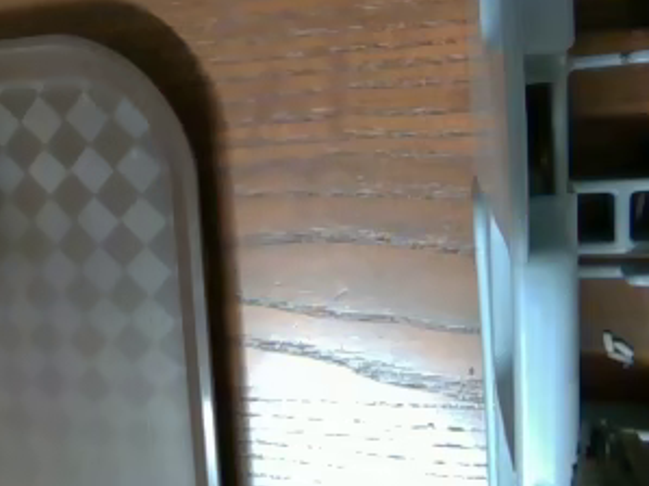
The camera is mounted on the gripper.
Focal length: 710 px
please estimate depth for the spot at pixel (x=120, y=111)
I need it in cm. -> 22 cm
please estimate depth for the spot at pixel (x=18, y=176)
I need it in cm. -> 24 cm
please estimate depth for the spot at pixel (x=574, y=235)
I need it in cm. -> 11 cm
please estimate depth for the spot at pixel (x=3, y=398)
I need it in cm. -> 26 cm
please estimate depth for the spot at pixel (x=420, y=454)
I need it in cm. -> 23 cm
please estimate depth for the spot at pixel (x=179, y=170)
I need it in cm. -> 22 cm
